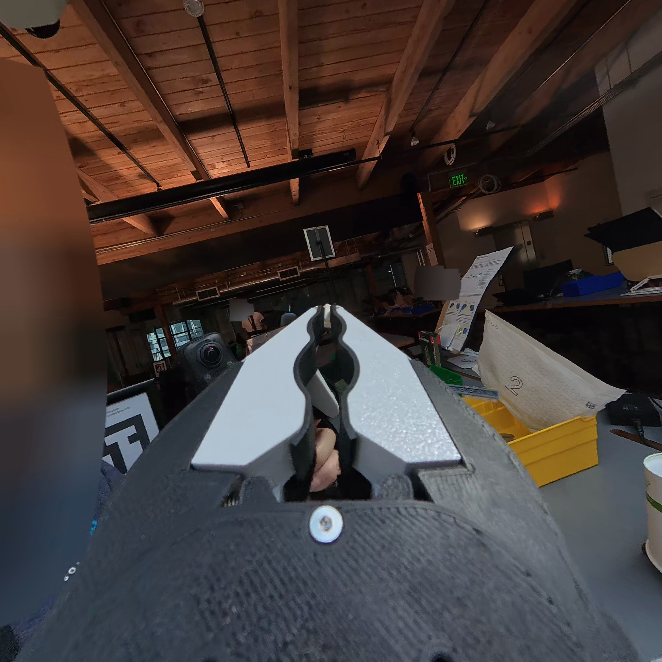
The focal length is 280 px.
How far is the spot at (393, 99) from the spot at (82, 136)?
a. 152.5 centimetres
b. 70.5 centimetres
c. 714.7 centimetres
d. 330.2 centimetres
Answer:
d. 330.2 centimetres
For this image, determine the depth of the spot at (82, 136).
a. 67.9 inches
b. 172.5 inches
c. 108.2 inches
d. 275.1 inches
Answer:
c. 108.2 inches
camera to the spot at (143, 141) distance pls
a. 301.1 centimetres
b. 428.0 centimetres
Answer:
a. 301.1 centimetres
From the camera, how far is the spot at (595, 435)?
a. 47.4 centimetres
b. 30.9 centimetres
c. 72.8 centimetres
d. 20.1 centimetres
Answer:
a. 47.4 centimetres
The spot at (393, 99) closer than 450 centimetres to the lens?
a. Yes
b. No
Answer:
a. Yes
